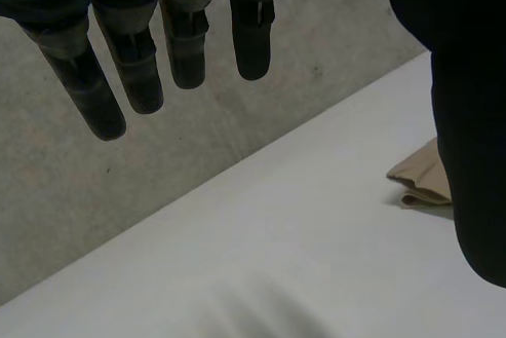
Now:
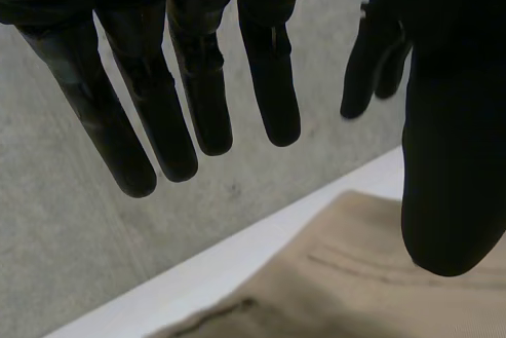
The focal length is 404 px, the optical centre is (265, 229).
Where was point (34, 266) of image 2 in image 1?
[146, 146]
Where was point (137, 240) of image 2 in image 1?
[231, 122]
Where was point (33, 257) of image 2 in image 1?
[144, 137]
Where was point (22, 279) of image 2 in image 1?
[137, 158]
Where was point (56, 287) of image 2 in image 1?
[166, 165]
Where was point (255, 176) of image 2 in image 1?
[335, 56]
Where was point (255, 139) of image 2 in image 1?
[335, 17]
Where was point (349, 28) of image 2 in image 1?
out of view
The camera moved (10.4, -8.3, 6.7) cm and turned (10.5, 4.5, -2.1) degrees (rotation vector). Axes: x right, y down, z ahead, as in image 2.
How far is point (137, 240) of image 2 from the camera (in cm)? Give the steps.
Same point in image 1: (231, 122)
Lens distortion: small
Without the rotation = (231, 122) rotated by (-10.5, -4.5, 2.1) degrees = (203, 196)
Parallax in x = 203 - 137 = 66 px
Pixels from centre = 203 - 265 = -62 px
Depth = (focal length · move right - pixels from centre · move ahead) / parallax = (404 · 10.4 - (-62) · 6.7) / 66 = (4201.6 - (-415.4)) / 66 = 4617 / 66 = 70.0 cm
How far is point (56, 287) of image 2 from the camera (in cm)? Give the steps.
Same point in image 1: (166, 165)
Lens distortion: small
Without the rotation = (166, 165) rotated by (-10.5, -4.5, 2.1) degrees = (134, 235)
Parallax in x = 134 - 56 = 78 px
Pixels from centre = 134 - 265 = -131 px
Depth = (focal length · move right - pixels from centre · move ahead) / parallax = (404 · 10.4 - (-131) · 6.7) / 78 = (4201.6 - (-877.7)) / 78 = 5079.3 / 78 = 65.1 cm
